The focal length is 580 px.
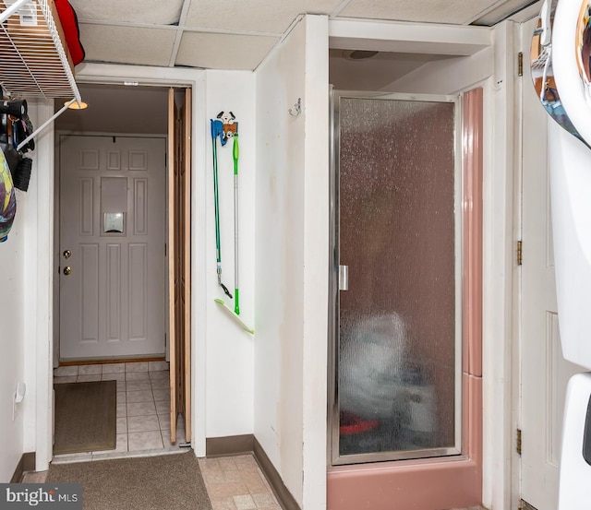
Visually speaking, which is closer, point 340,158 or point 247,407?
point 340,158

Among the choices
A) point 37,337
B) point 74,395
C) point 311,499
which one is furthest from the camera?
point 74,395

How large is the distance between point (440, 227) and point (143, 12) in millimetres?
1557

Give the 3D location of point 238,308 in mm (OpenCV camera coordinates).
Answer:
(-318, 299, 3266)

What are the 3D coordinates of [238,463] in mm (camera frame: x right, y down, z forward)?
(-313, 1151, 3221)

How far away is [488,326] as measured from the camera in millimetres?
2590

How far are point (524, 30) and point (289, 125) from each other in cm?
105

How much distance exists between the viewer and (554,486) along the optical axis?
2.26m

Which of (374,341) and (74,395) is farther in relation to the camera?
(74,395)

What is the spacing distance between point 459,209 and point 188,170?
1564 millimetres

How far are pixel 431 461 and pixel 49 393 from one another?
2008mm

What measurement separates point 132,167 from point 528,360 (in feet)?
13.7

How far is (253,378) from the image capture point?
11.1 feet

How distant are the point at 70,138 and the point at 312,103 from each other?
12.1 feet

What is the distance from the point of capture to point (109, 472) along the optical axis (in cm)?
308

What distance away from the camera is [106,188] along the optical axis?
5.45 meters

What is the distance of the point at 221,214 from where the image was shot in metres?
3.29

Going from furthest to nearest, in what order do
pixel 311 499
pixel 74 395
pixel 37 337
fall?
pixel 74 395, pixel 37 337, pixel 311 499

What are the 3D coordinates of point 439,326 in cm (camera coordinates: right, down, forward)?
(66, 33, 268)

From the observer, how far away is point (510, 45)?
96.7 inches

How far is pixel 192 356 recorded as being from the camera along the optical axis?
11.0 ft

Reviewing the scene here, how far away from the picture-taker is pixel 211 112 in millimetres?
3271
